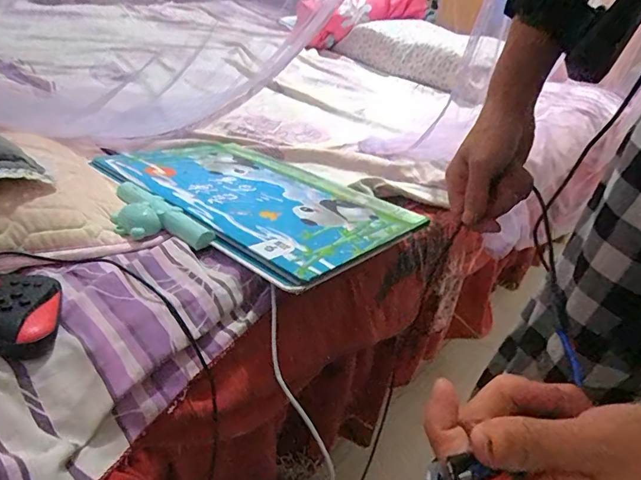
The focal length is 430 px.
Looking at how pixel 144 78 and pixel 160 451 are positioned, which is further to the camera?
pixel 144 78

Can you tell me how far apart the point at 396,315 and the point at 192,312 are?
323 millimetres

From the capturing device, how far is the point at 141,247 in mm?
425

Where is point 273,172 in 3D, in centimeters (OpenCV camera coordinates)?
(-7.0, -9.9, 63.7)

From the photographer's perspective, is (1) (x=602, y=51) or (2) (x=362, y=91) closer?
(1) (x=602, y=51)

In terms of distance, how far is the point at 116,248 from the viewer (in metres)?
0.410

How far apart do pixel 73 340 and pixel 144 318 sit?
53 mm

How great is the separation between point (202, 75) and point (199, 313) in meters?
0.985

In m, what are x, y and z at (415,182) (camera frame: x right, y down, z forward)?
(0.145, -0.088, 0.682)

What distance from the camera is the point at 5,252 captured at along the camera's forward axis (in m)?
0.354

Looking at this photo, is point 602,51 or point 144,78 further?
point 144,78

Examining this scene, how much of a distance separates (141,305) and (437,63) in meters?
1.196

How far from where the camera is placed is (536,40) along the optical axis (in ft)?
1.298

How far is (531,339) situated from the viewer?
56.6 centimetres

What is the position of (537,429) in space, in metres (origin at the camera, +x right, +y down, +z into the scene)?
(0.091, 0.080, 0.191)

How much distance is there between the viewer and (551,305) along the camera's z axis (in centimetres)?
55.8

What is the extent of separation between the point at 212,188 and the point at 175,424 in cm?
29.4

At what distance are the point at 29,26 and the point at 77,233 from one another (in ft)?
4.207

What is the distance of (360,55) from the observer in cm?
150.3

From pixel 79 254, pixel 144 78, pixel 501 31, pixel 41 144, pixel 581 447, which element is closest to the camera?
pixel 581 447

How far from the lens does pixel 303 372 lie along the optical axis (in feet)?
1.484

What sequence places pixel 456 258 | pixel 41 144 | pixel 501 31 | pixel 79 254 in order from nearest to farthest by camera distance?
pixel 79 254 → pixel 41 144 → pixel 456 258 → pixel 501 31

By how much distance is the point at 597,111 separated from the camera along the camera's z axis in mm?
1239
